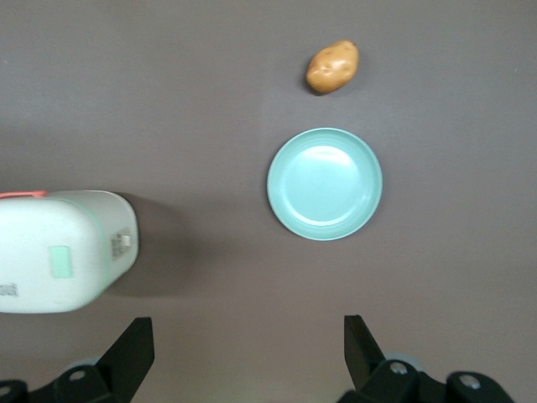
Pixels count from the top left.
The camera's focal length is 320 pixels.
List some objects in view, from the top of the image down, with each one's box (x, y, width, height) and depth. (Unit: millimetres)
- brown potato: [306, 40, 53, 54]; 512 mm
- turquoise plate: [268, 128, 115, 113]; 583 mm
- white toaster: [0, 191, 138, 122]; 425 mm

